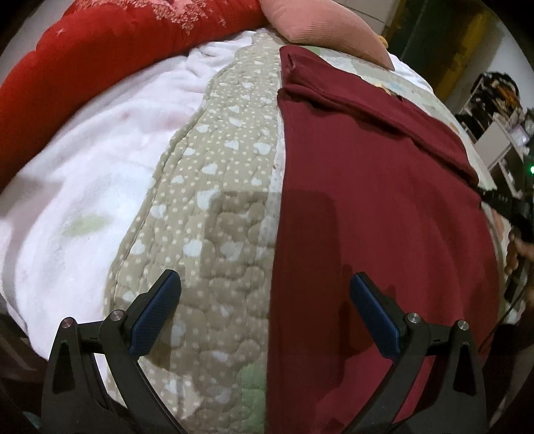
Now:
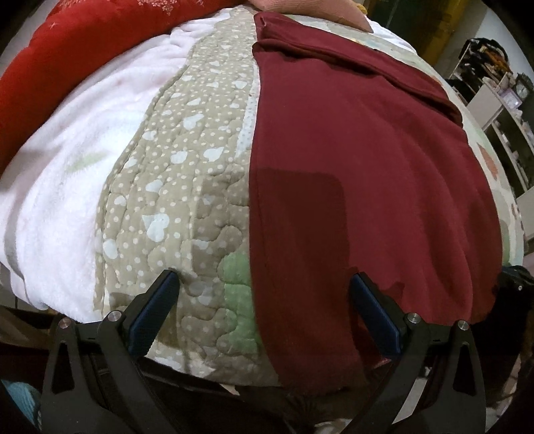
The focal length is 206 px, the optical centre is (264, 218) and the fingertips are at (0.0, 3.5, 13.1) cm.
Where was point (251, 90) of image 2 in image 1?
[275, 160]
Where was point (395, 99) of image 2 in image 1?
[420, 168]
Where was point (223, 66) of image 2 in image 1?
[243, 115]
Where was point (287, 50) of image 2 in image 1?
[316, 101]
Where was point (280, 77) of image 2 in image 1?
[307, 139]
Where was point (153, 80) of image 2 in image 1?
[163, 120]
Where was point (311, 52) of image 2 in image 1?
[341, 106]
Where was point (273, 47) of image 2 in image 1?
[300, 96]
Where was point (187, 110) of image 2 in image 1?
[201, 180]
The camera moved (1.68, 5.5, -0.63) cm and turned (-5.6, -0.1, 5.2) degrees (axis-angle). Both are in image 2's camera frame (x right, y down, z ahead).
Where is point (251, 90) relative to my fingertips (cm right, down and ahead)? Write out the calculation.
In image 1: (275, 160)
Lens distortion: too large to triangulate
Estimated depth ≈ 16.9 cm
Right of the camera ≈ -1.2 cm
Down from the camera ≈ -12.2 cm
From the fingertips = (right, down, depth) - fingertips = (-1.2, -12.2, 16.9) - (0.0, 3.5, 13.1) = (-1.2, -15.7, 3.8) cm
Between the fingers? no
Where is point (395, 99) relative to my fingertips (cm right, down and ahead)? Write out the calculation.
In image 1: (420, 168)
Lens distortion: too large to triangulate
Estimated depth ≈ 18.4 cm
Right of the camera ≈ 16.3 cm
Down from the camera ≈ -14.6 cm
From the fingertips = (right, down, depth) - fingertips = (16.3, -14.6, 18.4) - (0.0, 3.5, 13.1) = (16.3, -18.1, 5.3) cm
Between the fingers? no
